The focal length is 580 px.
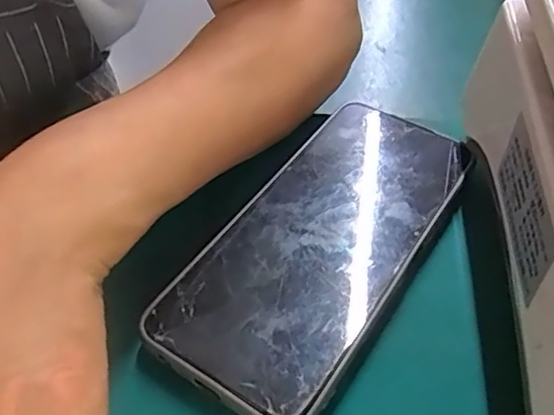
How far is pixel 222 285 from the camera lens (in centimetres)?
23.4

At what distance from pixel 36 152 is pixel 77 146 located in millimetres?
13

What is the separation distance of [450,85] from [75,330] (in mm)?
610

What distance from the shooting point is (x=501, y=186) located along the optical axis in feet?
0.65

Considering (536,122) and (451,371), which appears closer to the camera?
(536,122)

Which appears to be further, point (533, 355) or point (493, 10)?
point (493, 10)

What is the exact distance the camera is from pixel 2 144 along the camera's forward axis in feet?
0.90

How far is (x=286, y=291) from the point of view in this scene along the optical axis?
22.9 centimetres

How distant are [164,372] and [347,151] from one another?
12.9 centimetres

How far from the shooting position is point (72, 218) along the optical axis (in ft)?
0.65

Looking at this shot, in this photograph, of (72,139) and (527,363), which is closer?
(527,363)

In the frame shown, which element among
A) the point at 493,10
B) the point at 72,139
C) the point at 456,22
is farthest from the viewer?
the point at 456,22

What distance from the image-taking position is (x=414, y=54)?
0.75 meters

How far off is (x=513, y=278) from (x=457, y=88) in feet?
1.81

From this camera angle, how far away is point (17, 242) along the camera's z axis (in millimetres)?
186

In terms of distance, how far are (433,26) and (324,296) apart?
1.870 feet

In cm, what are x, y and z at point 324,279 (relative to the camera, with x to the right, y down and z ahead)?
(1.9, 2.9, 23.1)

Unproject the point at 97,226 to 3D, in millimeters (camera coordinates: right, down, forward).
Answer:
(-60, 6, 200)

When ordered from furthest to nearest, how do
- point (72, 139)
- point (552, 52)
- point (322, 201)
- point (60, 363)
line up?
point (322, 201), point (72, 139), point (60, 363), point (552, 52)

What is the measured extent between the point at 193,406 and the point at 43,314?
0.216 feet

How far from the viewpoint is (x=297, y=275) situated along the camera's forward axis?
0.23 meters

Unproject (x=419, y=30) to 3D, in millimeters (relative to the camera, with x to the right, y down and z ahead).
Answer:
(184, -228, 732)

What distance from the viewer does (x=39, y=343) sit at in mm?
179
